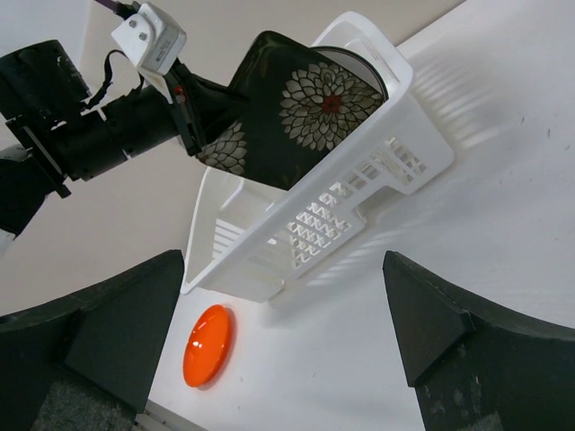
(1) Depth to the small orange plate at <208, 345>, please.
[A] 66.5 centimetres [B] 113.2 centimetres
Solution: A
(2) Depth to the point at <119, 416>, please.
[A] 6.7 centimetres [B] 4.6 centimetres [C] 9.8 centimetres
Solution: C
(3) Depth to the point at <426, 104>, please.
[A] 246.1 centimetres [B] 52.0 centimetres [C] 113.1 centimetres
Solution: B
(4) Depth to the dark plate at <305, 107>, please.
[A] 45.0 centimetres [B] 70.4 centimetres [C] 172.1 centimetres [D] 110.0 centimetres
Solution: A
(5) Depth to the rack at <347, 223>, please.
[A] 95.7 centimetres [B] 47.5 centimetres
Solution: B
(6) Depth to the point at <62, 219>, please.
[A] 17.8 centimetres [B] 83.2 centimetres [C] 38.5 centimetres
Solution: B
